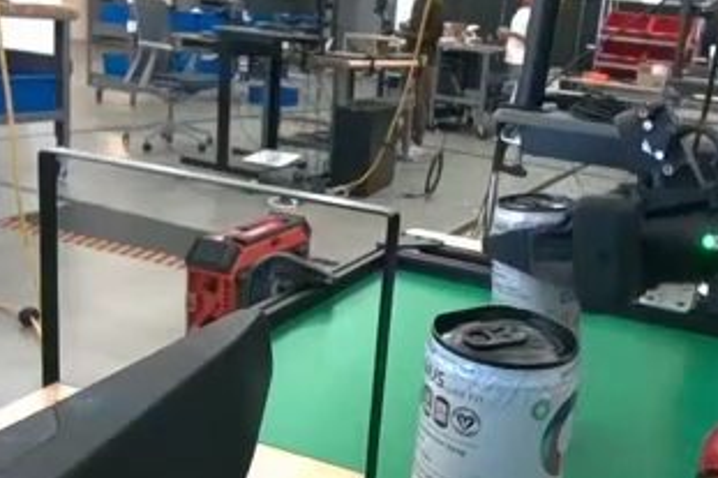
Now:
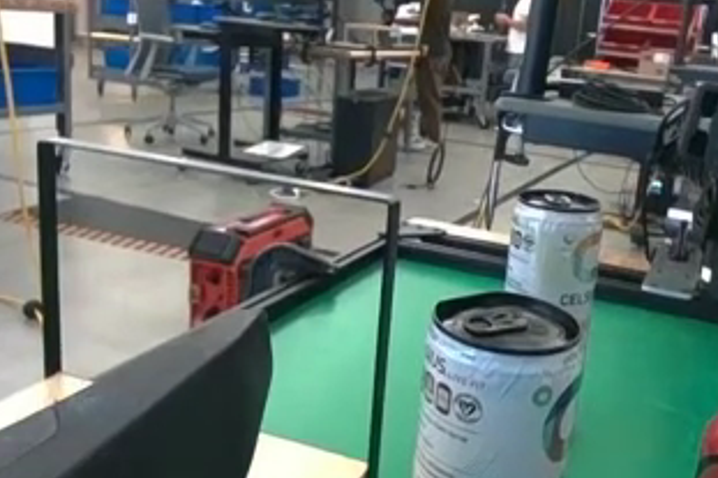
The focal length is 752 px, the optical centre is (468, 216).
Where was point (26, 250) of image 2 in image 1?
[23, 257]
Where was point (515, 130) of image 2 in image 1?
[514, 141]
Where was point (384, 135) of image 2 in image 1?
[382, 144]
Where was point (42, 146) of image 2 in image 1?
[43, 156]
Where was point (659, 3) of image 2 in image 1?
[657, 15]
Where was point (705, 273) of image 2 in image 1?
[701, 286]
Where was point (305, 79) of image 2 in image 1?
[304, 88]
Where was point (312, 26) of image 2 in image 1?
[312, 35]
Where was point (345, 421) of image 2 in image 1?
[342, 432]
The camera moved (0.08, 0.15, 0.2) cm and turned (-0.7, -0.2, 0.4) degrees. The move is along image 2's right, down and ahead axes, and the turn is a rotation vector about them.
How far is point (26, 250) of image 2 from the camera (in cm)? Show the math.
Same point in image 1: (23, 257)
Lens distortion: small
Without the rotation = (23, 257) rotated by (0.7, 0.2, -0.4) degrees = (27, 251)
Shift in x = 27 - 26 = 1 px, too small to triangulate
Depth by eye ≈ 322.0 cm
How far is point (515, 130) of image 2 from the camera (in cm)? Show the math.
Same point in image 1: (514, 141)
Lens distortion: small
Without the rotation = (514, 141) rotated by (0.7, 0.2, -0.4) degrees = (516, 131)
Shift in x = 516 - 515 = 1 px, too small to triangulate
Depth by eye ≈ 126.3 cm
